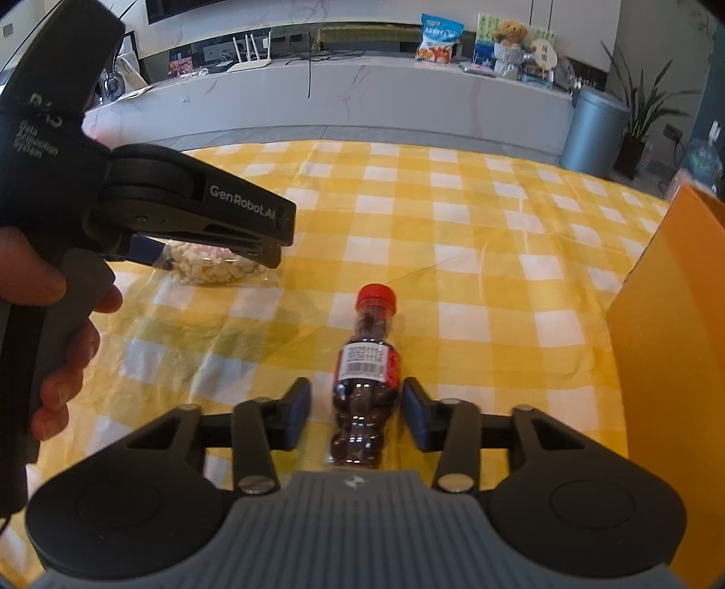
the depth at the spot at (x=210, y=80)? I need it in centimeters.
120.4 centimeters.
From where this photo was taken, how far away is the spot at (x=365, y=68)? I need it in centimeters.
115.0 centimeters.
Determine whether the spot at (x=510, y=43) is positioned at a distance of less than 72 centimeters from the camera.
Nope.
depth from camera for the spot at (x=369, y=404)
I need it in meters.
0.121 meters.
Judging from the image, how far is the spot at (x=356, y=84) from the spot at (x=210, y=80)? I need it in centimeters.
68.3 centimeters.
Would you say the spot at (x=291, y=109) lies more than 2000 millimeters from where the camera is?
Nope.
